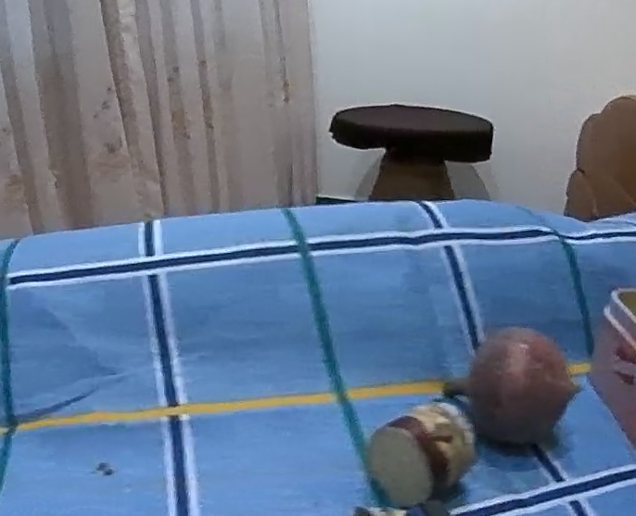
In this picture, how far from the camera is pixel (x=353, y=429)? 241mm
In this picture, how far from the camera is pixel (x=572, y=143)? 2336mm
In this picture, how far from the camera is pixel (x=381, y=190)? 2128mm
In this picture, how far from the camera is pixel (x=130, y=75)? 1293mm
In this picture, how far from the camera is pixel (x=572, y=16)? 2114mm
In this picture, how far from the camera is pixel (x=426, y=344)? 280mm
